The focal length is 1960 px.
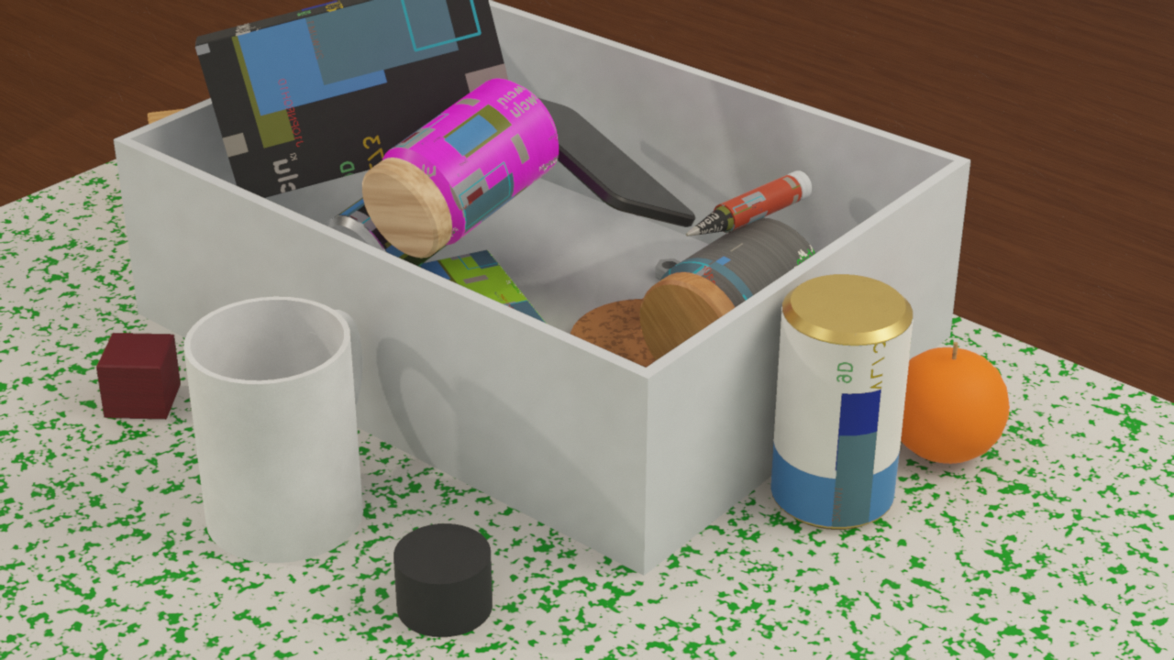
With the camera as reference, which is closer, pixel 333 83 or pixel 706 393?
pixel 706 393

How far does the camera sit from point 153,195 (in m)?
1.149

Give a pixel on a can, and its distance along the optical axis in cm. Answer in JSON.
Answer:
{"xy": [840, 400], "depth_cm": 98.3}

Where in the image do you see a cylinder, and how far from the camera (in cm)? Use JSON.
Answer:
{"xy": [443, 579], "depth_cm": 94.2}

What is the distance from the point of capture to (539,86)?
1.327 meters

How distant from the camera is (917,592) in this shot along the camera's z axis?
98.7 cm

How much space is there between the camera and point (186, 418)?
1.118m

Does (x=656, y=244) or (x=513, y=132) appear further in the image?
(x=656, y=244)

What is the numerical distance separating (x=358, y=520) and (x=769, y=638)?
22.8 cm

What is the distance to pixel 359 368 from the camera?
106.5 cm

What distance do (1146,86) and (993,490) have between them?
2052 mm

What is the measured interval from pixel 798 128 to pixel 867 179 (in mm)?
54

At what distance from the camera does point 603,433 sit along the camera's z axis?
3.190ft

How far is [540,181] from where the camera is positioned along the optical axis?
1359mm

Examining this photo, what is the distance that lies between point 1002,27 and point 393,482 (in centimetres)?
229.9

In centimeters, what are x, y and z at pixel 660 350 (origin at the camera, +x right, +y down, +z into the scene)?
(4.3, 1.2, 113.0)

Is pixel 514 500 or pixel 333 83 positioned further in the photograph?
pixel 333 83

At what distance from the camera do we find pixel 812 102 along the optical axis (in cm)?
291.3

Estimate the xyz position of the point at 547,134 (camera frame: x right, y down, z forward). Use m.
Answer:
(-0.023, -0.112, 1.120)
